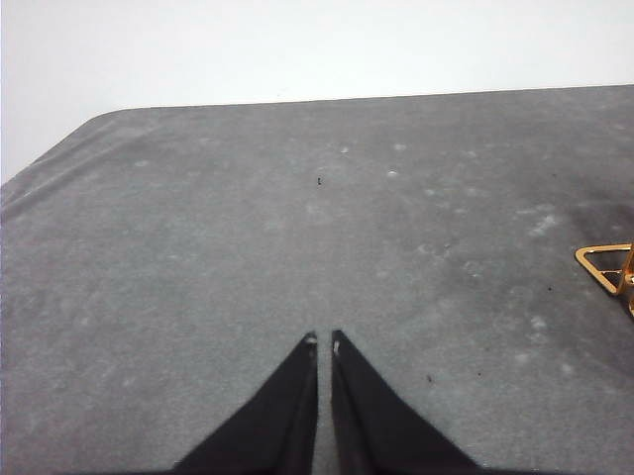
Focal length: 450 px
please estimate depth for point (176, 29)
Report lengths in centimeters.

65.2 centimeters

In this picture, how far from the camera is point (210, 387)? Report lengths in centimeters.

25.9 centimeters

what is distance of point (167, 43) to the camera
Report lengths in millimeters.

662 millimeters

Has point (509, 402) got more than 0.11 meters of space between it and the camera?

Yes

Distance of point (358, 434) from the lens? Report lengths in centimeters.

8.0 centimeters

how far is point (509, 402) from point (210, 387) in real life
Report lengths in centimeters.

16.5 centimeters

